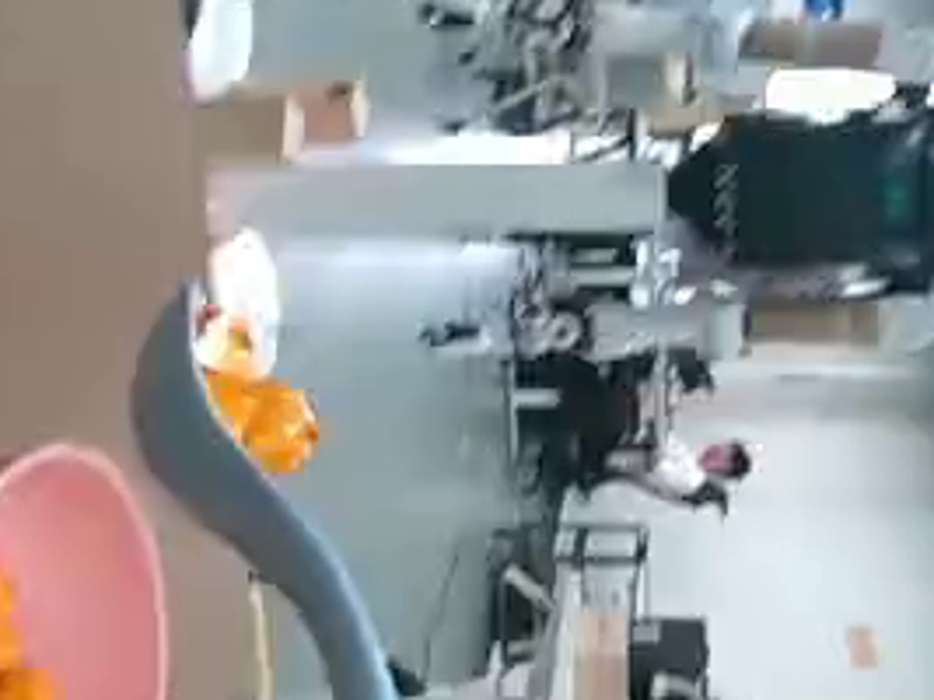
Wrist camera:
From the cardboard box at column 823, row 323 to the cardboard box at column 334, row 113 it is 907 millimeters.
